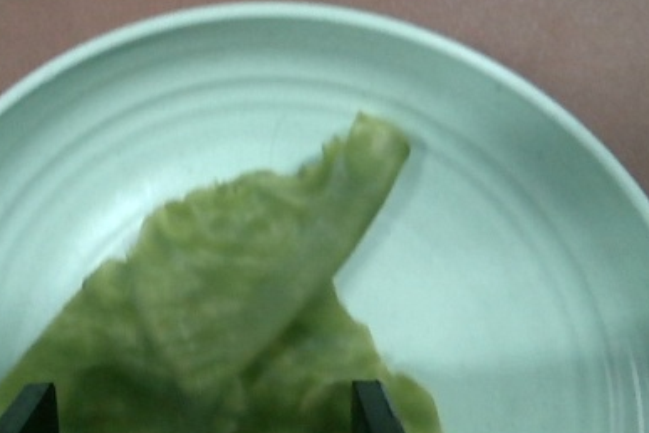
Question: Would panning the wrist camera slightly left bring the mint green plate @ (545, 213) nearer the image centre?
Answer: no

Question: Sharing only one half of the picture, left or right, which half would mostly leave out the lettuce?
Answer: right

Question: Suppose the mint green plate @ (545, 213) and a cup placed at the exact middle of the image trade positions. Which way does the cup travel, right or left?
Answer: right

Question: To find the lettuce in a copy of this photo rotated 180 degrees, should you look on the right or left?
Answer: right

